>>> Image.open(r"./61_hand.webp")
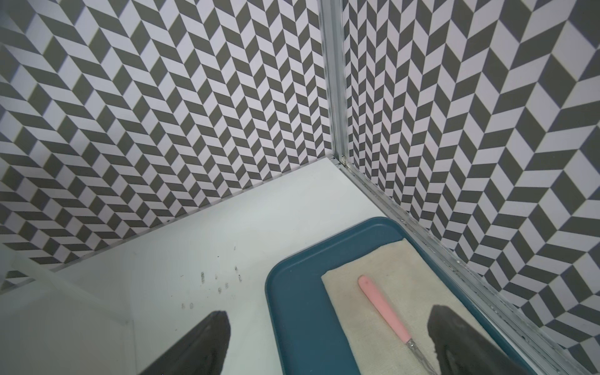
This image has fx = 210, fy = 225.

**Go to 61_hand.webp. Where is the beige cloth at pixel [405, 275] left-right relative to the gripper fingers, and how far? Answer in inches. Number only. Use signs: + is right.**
4.8

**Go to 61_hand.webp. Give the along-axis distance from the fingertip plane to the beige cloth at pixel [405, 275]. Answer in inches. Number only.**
6.2

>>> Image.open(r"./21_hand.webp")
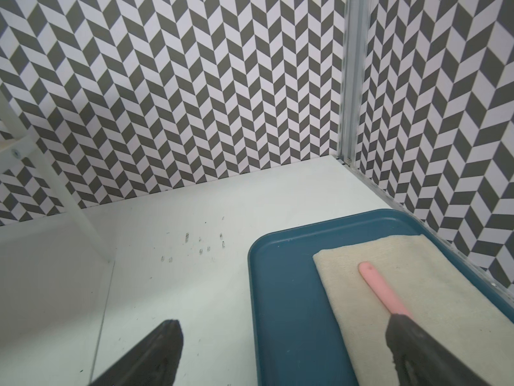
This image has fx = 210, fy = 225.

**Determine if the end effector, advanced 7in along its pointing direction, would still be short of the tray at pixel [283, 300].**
no

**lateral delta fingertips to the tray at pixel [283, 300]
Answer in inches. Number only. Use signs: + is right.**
0.4

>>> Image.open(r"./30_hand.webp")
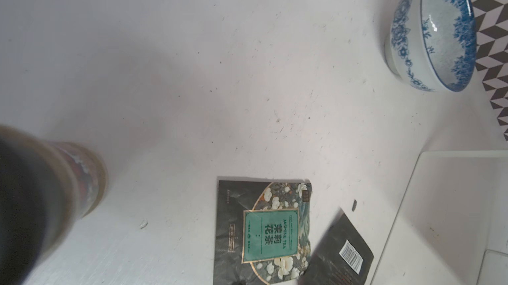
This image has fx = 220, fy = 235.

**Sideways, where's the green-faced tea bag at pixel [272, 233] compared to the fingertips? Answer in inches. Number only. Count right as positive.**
0.4

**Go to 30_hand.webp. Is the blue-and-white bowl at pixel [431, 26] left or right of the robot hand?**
right

